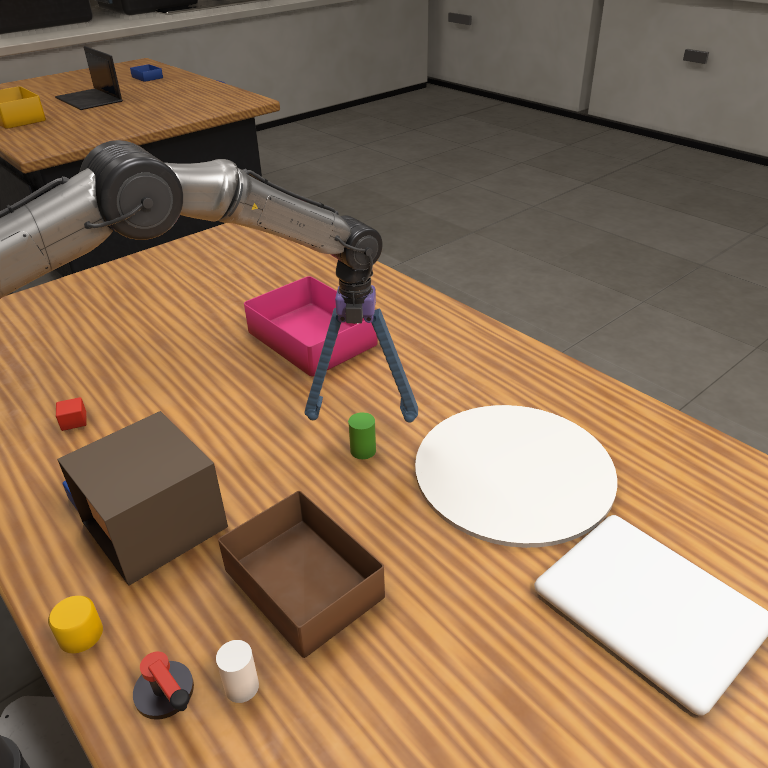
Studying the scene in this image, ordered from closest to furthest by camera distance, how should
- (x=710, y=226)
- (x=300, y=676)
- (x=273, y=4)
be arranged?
(x=300, y=676), (x=710, y=226), (x=273, y=4)

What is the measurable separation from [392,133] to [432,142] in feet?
1.390

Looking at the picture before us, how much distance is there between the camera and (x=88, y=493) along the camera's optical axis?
1.290 metres

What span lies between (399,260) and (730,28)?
3169 mm

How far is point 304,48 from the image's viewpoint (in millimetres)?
6149

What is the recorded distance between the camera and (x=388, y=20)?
6.608 meters

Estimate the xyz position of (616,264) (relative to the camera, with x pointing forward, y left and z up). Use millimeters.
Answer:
(4019, -1327, 682)

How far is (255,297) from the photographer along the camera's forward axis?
6.653ft

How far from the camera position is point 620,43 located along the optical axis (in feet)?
18.776

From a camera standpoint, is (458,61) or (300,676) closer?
(300,676)

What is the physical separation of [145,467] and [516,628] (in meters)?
0.748

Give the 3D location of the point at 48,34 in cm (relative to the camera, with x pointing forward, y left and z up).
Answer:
(492.1, 234.4, 244.2)

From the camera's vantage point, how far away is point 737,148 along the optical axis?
537.1 cm

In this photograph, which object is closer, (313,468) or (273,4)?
(313,468)

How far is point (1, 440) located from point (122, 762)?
922 mm

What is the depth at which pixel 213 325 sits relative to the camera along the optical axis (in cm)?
210.0

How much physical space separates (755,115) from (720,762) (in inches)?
209.91

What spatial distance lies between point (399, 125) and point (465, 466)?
5294 millimetres

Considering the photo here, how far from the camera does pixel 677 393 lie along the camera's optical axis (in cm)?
304.1

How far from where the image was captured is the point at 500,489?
4.947ft

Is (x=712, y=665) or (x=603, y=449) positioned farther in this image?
(x=603, y=449)

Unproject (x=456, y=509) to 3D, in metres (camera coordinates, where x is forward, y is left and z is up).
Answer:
(1.464, -0.151, -0.261)

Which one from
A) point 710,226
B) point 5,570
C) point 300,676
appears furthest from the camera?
point 710,226
